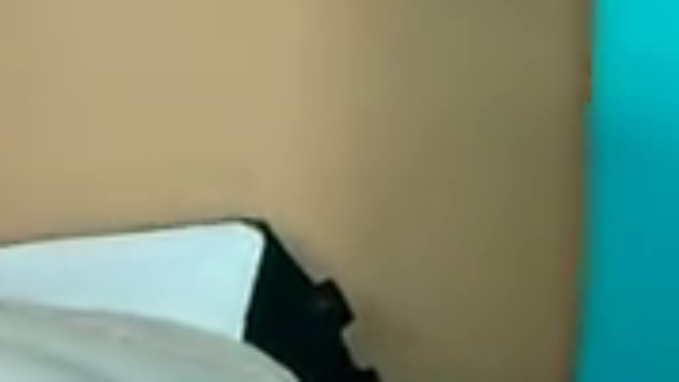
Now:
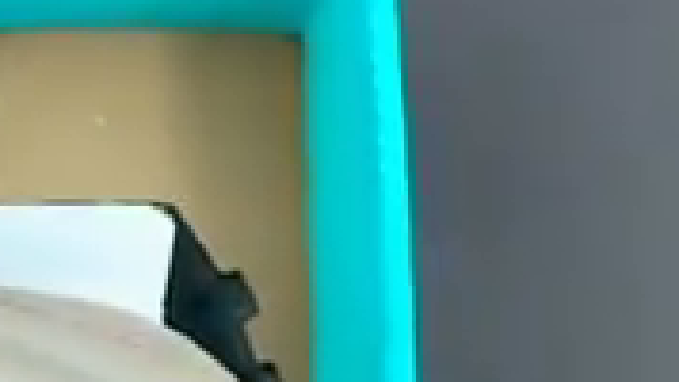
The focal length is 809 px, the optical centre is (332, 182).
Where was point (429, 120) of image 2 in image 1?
out of view
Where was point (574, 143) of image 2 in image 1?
out of view
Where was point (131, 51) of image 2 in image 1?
out of view
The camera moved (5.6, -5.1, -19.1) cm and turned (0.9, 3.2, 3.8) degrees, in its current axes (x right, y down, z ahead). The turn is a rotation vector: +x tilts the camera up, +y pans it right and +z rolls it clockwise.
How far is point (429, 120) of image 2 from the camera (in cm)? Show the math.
In image 1: out of view, so can't triangulate
Depth ≈ 38.6 cm
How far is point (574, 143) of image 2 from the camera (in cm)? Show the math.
In image 1: out of view, so can't triangulate
Depth ≈ 39.9 cm
